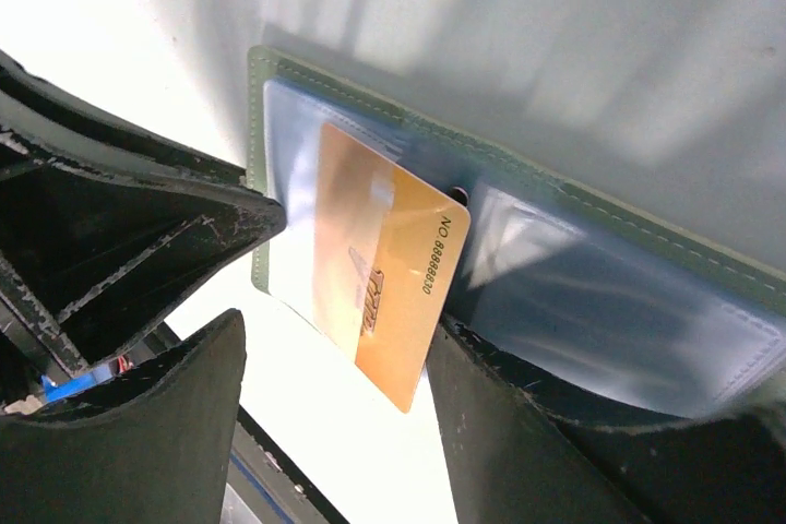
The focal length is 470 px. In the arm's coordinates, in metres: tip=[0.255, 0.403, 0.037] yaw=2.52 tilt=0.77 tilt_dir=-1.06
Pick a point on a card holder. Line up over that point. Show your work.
Card holder: at (604, 295)
Going straight down, the gripper lands at: (353, 304)
Gap right in the image: about 0.066 m
Gap up in the image: about 0.029 m
Image right, in the arm's axes = (cos(yaw), sin(yaw)) = (cos(2.52), sin(2.52)) = (-0.813, 0.582)
Image up, in the arm's axes = (-sin(yaw), cos(yaw)) = (-0.582, -0.813)
Move = gap right * image right + gap up * image up = 0.066 * (-0.813, 0.582) + 0.029 * (-0.582, -0.813) = (-0.071, 0.015) m
Target = tip + move = (0.255, 0.403) + (-0.071, 0.015) = (0.184, 0.418) m
Distance to move = sqrt((-0.071)^2 + 0.015^2) = 0.073 m
Lined up before the move (within 0.02 m)? 0.073 >= 0.02, so no
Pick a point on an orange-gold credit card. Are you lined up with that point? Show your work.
Orange-gold credit card: at (418, 229)
Going straight down, the gripper lands at: (353, 304)
Gap right in the image: about 0.022 m
Gap up in the image: about 0.037 m
Image right, in the arm's axes = (cos(yaw), sin(yaw)) = (cos(2.52), sin(2.52)) = (-0.813, 0.582)
Image up, in the arm's axes = (-sin(yaw), cos(yaw)) = (-0.582, -0.813)
Move = gap right * image right + gap up * image up = 0.022 * (-0.813, 0.582) + 0.037 * (-0.582, -0.813) = (-0.039, -0.017) m
Target = tip + move = (0.255, 0.403) + (-0.039, -0.017) = (0.216, 0.386) m
Distance to move = sqrt((-0.039)^2 + (-0.017)^2) = 0.043 m
Lined up (within 0.02 m)? 0.043 >= 0.02, so no
